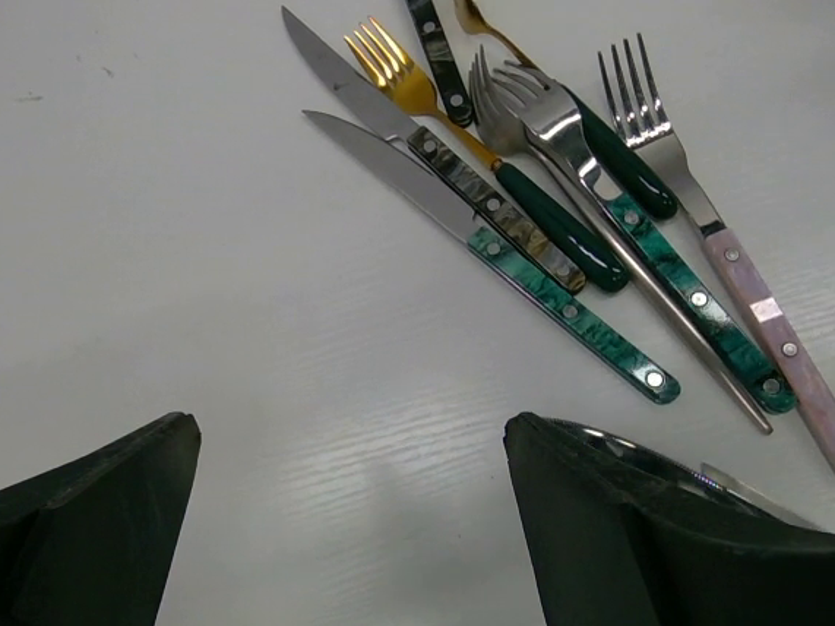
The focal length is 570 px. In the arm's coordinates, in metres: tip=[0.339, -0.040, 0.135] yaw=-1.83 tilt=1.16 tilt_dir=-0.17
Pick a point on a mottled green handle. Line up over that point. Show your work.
Mottled green handle: pixel (632, 364)
Where the gripper would land: (416, 461)
Error right in the image ≈ 0.097 m
Error up in the image ≈ 0.037 m
Image right, in the arm's axes = (cos(yaw), sin(yaw)) = (cos(-1.83), sin(-1.83)) = (-0.256, -0.967)
Image up, in the arm's axes = (-sin(yaw), cos(yaw)) = (0.967, -0.256)
Move = error right × image right + error up × image up = 0.097 × (-0.256, -0.967) + 0.037 × (0.967, -0.256) = (0.011, -0.103) m
Target = tip + move = (0.339, -0.040) + (0.011, -0.103) = (0.350, -0.143) m
Length of the move = √(0.011² + (-0.103)²) = 0.104 m
Lined up to begin with (within 0.02 m)? 0.104 ≥ 0.02, so no
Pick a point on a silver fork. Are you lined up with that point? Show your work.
Silver fork: pixel (641, 123)
Where the gripper would land: (416, 461)
Error right in the image ≈ 0.114 m
Error up in the image ≈ 0.152 m
Image right, in the arm's axes = (cos(yaw), sin(yaw)) = (cos(-1.83), sin(-1.83)) = (-0.256, -0.967)
Image up, in the arm's axes = (-sin(yaw), cos(yaw)) = (0.967, -0.256)
Move = error right × image right + error up × image up = 0.114 × (-0.256, -0.967) + 0.152 × (0.967, -0.256) = (0.118, -0.149) m
Target = tip + move = (0.339, -0.040) + (0.118, -0.149) = (0.457, -0.189) m
Length of the move = √(0.118² + (-0.149)²) = 0.190 m
Lined up (within 0.02 m)? 0.190 ≥ 0.02, so no
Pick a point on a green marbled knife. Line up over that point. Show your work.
Green marbled knife: pixel (385, 160)
Where the gripper would land: (416, 461)
Error right in the image ≈ -0.009 m
Error up in the image ≈ 0.152 m
Image right, in the arm's axes = (cos(yaw), sin(yaw)) = (cos(-1.83), sin(-1.83)) = (-0.256, -0.967)
Image up, in the arm's axes = (-sin(yaw), cos(yaw)) = (0.967, -0.256)
Move = error right × image right + error up × image up = -0.009 × (-0.256, -0.967) + 0.152 × (0.967, -0.256) = (0.149, -0.030) m
Target = tip + move = (0.339, -0.040) + (0.149, -0.030) = (0.488, -0.070) m
Length of the move = √(0.149² + (-0.030)²) = 0.152 m
Lined up to begin with (within 0.02 m)? 0.152 ≥ 0.02, so no
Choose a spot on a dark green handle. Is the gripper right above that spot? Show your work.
Dark green handle: pixel (566, 233)
Where the gripper would land: (416, 461)
Error right in the image ≈ 0.075 m
Error up in the image ≈ 0.100 m
Image right, in the arm's axes = (cos(yaw), sin(yaw)) = (cos(-1.83), sin(-1.83)) = (-0.256, -0.967)
Image up, in the arm's axes = (-sin(yaw), cos(yaw)) = (0.967, -0.256)
Move = error right × image right + error up × image up = 0.075 × (-0.256, -0.967) + 0.100 × (0.967, -0.256) = (0.078, -0.098) m
Target = tip + move = (0.339, -0.040) + (0.078, -0.098) = (0.417, -0.138) m
Length of the move = √(0.078² + (-0.098)²) = 0.125 m
Lined up (within 0.02 m)? 0.125 ≥ 0.02, so no
